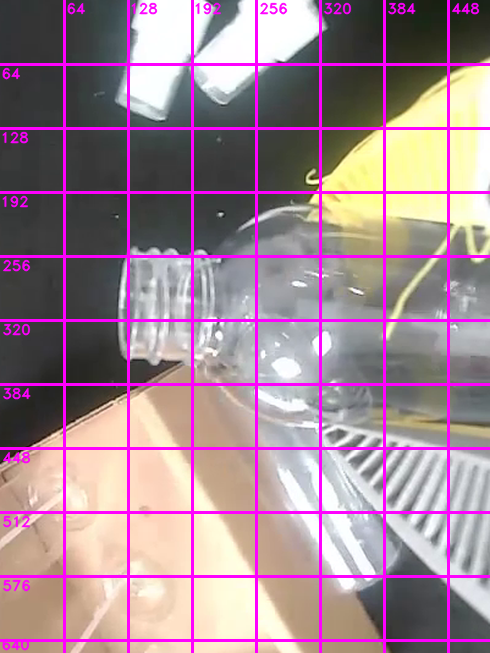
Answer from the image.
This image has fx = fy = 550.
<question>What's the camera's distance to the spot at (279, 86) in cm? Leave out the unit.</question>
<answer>19.2</answer>
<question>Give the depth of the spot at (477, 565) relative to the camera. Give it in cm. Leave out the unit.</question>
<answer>8.1</answer>
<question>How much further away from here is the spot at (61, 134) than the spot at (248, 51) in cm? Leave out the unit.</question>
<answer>4.0</answer>
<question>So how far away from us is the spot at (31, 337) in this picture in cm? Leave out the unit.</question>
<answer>27.1</answer>
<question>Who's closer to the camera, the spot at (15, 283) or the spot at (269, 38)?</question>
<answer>spot at (269, 38)</answer>
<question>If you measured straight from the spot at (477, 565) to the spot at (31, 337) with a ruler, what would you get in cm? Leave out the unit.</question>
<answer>23.6</answer>
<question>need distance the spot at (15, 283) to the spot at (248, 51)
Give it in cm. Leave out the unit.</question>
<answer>15.2</answer>
